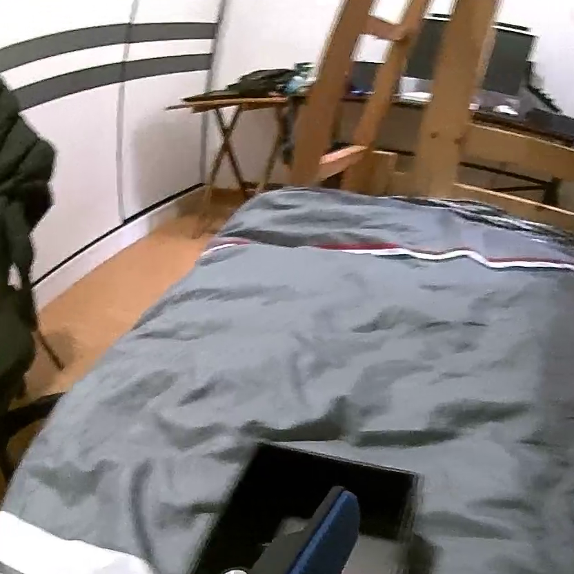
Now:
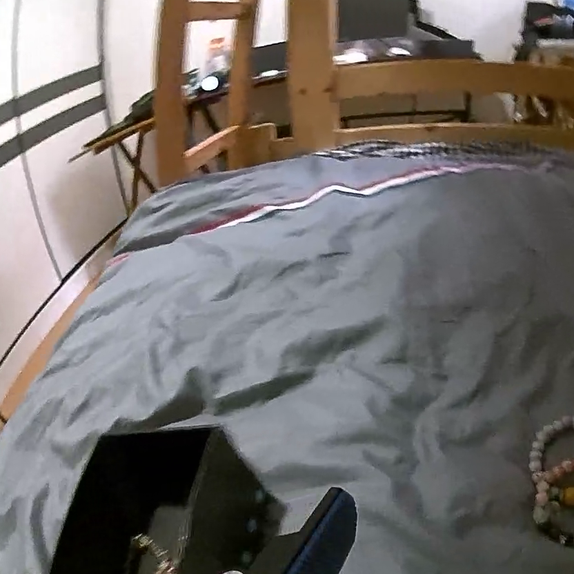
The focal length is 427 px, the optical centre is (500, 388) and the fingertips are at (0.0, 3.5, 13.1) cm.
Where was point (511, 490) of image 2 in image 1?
out of view
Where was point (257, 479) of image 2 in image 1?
[412, 519]
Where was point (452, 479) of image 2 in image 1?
out of view
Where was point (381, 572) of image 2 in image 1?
out of view
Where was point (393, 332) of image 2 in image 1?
[535, 418]
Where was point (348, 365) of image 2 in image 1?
[494, 437]
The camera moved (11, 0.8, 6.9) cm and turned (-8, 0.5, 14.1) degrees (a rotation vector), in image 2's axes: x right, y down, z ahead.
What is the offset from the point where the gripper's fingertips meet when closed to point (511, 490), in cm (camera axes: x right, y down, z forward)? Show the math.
In image 1: out of view, so can't triangulate
Depth by eye ≈ 26.0 cm
Right of the camera = (x − centre x) × depth ÷ focal length = (511 − 500) × 26.0 ÷ 427 = 0.7 cm
Down from the camera = (y − centre y) × depth ÷ focal length = (490 − 388) × 26.0 ÷ 427 = 6.2 cm
From the fingertips = (right, down, depth) − fingertips = (0.7, 6.2, 26.0) − (0.0, 3.5, 13.1) = (0.7, 2.7, 12.9) cm
Would the fingertips close on that exact spot? no
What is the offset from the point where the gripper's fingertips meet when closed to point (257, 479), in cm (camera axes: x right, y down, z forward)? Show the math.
In image 1: (412, 519)
Lens distortion: too large to triangulate
Depth by eye ≈ 22.9 cm
Right of the camera ≈ -15.0 cm
Down from the camera ≈ 5.6 cm
From the fingertips = (right, down, depth) − fingertips = (-15.0, 5.6, 22.9) − (0.0, 3.5, 13.1) = (-15.0, 2.1, 9.8) cm
Would the fingertips close on that exact spot? no
